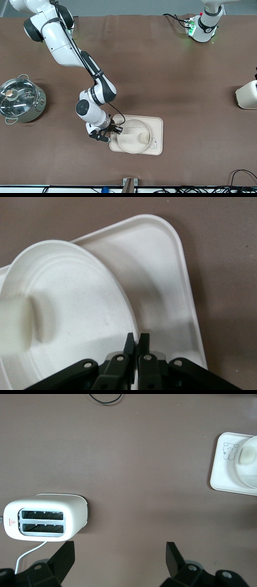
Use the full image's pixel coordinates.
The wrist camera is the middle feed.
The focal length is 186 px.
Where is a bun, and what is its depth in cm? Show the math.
Position in the image: (13, 325)
Opposite edges: (15, 295), (15, 353)
Size in the image = 353 - 295 = 58 px
True size ≈ 6.2 cm
Distance = focal length * true size / size in the image = 186 * 6.2 / 58 = 19.9 cm
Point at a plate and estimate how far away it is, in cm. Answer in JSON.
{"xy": [77, 303], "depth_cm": 19.0}
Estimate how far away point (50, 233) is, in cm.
21.4
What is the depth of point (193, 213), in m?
0.150
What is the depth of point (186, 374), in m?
0.099
